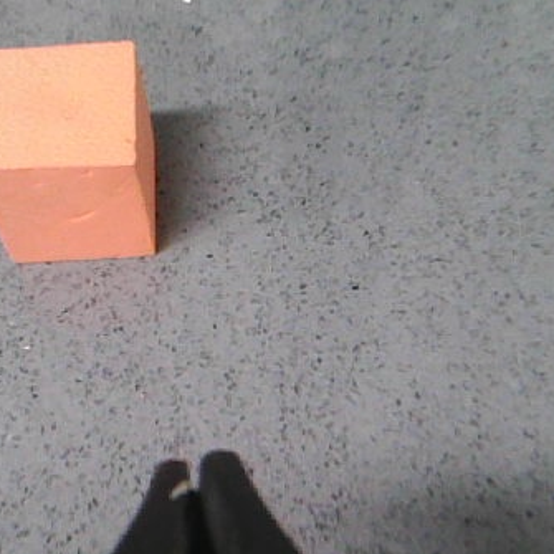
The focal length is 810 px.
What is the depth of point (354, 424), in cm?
29.5
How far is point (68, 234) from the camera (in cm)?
31.9
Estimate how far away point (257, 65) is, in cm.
38.3
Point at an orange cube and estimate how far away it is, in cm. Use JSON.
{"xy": [62, 154], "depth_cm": 28.6}
